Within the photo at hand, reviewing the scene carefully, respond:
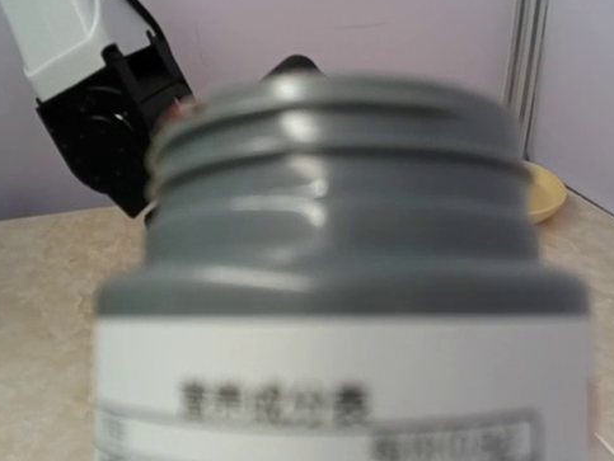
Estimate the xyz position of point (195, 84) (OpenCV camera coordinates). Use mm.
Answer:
(-128, -166, 723)

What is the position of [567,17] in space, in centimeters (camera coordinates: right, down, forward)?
(34.0, -27.9, 78.6)

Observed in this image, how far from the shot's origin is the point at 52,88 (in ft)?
1.050

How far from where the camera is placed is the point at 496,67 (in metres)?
0.874

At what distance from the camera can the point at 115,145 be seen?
32.4cm

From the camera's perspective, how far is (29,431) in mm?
391

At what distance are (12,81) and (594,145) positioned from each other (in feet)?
2.283

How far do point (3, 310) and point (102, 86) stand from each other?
0.284 m

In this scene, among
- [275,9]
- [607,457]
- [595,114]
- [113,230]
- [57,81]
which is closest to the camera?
[57,81]

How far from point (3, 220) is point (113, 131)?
46.5cm

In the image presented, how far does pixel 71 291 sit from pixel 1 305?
6.0 centimetres

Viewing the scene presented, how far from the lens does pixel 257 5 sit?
0.710m

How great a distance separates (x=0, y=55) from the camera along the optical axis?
63.3 centimetres

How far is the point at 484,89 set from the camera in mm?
881

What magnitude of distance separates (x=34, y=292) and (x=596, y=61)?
687mm

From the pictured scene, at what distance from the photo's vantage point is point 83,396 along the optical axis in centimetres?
42.3

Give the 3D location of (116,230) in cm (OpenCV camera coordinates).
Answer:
(-19.3, 0.0, 64.5)

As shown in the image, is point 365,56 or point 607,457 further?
point 365,56

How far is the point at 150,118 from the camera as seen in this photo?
321 millimetres

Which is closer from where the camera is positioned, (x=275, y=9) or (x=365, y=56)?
(x=275, y=9)

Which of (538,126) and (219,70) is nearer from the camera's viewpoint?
(219,70)

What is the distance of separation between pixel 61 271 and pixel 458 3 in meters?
0.586

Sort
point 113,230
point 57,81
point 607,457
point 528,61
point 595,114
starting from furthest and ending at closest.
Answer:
point 528,61 > point 595,114 > point 113,230 > point 607,457 > point 57,81
